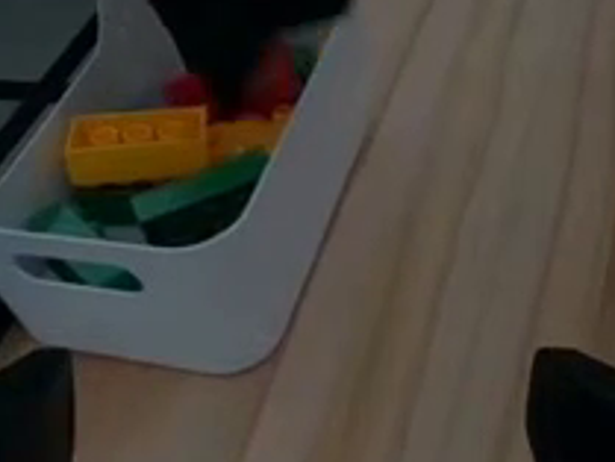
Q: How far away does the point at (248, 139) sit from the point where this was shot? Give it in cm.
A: 44.9 cm.
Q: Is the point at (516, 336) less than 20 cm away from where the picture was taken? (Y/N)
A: N.
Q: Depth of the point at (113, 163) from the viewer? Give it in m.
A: 0.429 m.
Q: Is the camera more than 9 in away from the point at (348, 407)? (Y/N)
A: Y.
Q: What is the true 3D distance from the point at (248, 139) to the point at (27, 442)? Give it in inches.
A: 14.6 in.
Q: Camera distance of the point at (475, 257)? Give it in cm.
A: 41.1 cm.
